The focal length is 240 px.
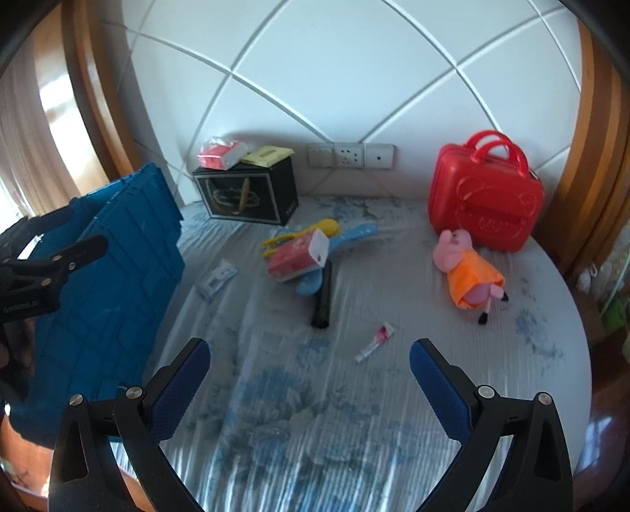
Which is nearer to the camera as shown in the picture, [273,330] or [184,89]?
[273,330]

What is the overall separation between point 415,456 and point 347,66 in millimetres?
830

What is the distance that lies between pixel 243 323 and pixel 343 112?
580 mm

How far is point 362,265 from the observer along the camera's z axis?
0.553m

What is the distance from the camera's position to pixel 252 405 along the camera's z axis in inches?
14.70

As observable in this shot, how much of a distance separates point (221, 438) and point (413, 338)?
1.312 feet

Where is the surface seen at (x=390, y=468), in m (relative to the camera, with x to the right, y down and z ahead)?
(0.126, 0.316, 0.275)

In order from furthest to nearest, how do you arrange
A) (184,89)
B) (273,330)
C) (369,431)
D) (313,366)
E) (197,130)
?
(197,130), (184,89), (273,330), (313,366), (369,431)

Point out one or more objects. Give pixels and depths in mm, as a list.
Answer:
- small pink-and-white tube (374, 342): 429 mm
- red tissue pack (295, 258): 483 mm
- red case (486, 196): 423 mm
- pig plush (468, 268): 412 mm
- bed (315, 413): 357 mm
- blue fan (355, 234): 580 mm

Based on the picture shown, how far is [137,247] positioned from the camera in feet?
1.226

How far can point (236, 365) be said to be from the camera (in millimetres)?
425

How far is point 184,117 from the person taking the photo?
59.8 centimetres

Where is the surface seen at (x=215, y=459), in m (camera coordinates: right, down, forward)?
(-0.165, 0.332, 0.303)

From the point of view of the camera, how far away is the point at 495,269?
40.2 cm

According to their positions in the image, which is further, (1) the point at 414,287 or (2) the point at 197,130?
(2) the point at 197,130

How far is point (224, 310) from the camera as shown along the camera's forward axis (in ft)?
1.671

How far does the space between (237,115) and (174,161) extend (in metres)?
0.322

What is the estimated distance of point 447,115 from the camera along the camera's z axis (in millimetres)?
478
